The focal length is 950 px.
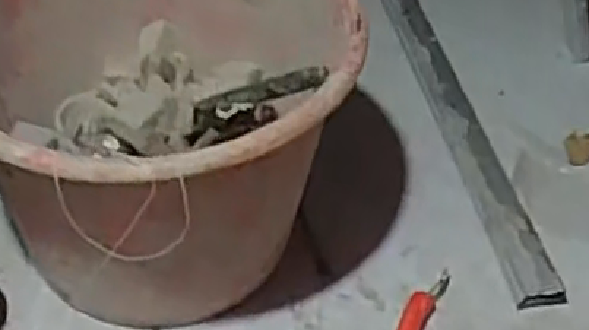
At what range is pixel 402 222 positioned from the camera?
2.530 feet

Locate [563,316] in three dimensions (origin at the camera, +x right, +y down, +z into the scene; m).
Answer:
(0.195, 0.110, 0.697)

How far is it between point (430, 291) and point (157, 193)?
9.65 inches

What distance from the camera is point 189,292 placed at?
65.5 centimetres

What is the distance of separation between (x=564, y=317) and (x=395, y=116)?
10.27 inches

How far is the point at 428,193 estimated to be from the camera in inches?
31.79

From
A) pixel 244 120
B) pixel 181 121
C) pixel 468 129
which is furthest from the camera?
pixel 468 129

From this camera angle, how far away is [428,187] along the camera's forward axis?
2.658ft

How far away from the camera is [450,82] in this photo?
910mm

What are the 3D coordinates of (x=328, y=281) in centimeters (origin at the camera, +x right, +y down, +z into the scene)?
(2.6, 9.0, 73.8)

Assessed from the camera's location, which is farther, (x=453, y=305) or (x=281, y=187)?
(x=453, y=305)

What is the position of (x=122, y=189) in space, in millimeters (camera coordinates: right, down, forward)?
(-98, 14, 537)

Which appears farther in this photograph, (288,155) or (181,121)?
(181,121)

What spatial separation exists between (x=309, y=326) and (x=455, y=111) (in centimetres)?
26.6

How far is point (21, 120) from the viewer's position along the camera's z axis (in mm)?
723

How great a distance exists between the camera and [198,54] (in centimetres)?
78.3

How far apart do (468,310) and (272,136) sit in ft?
0.807

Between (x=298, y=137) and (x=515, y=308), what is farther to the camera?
(x=515, y=308)

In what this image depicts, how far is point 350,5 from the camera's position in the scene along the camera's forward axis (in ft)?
2.185

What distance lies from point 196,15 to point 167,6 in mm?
27

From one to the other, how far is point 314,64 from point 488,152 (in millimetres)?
206

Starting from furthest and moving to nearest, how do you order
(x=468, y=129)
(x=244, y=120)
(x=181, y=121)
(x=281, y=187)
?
(x=468, y=129) → (x=181, y=121) → (x=244, y=120) → (x=281, y=187)

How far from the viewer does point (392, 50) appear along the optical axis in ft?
3.229
